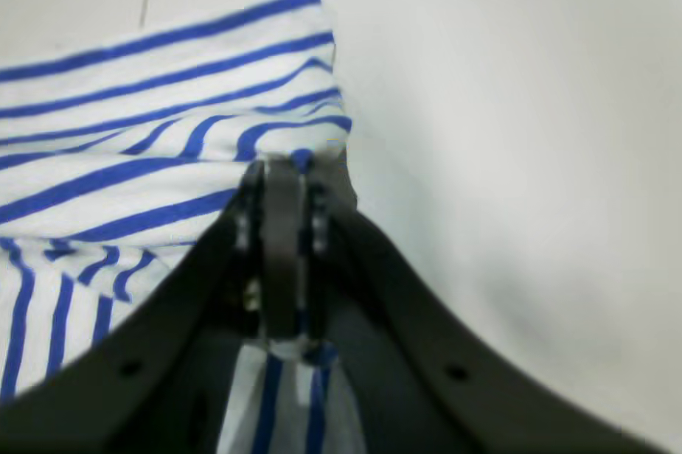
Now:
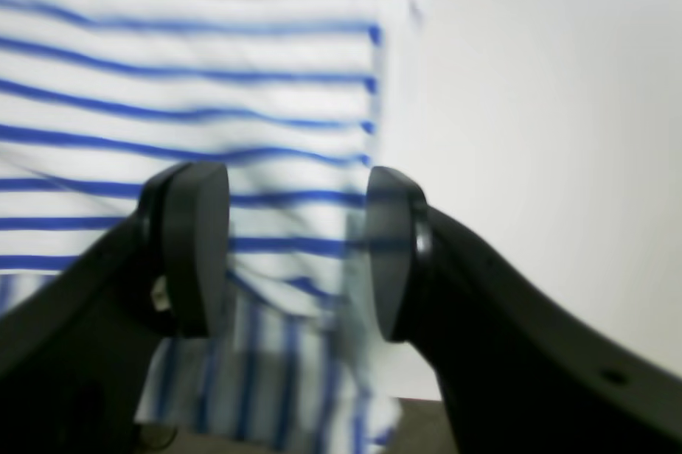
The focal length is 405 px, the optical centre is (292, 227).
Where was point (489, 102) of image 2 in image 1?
out of view
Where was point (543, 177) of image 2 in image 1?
out of view
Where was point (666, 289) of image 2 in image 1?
out of view
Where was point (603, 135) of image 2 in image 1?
out of view
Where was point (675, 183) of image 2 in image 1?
out of view
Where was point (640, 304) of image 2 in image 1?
out of view
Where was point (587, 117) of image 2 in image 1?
out of view
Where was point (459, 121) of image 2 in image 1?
out of view
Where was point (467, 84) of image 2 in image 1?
out of view
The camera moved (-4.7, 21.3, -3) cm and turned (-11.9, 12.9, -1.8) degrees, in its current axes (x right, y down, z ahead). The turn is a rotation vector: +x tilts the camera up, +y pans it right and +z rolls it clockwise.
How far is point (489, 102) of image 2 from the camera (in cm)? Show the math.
Same point in image 1: out of view, so can't triangulate
Estimated depth ≈ 20.0 cm
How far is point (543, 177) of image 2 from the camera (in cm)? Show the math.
Same point in image 1: out of view, so can't triangulate
Estimated depth ≈ 20.4 cm
